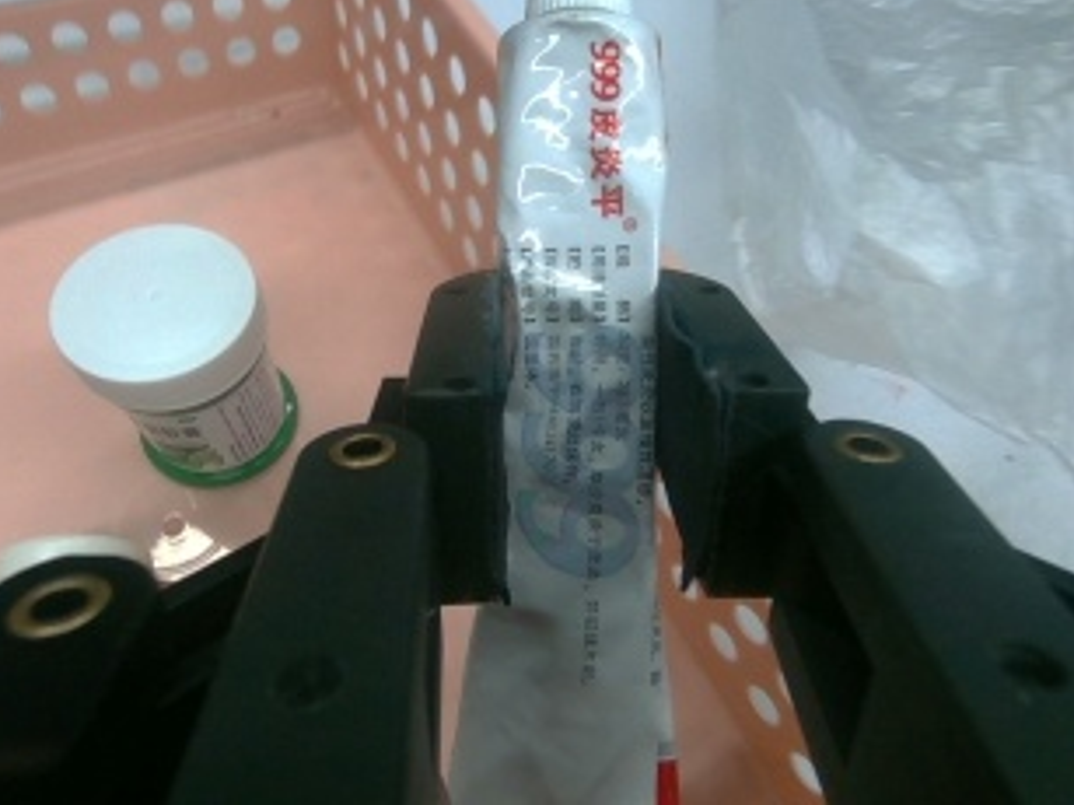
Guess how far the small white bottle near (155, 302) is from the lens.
approx. 15.4 cm
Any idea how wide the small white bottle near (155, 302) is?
approx. 3.5 cm
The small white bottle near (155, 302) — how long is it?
approx. 6.3 cm
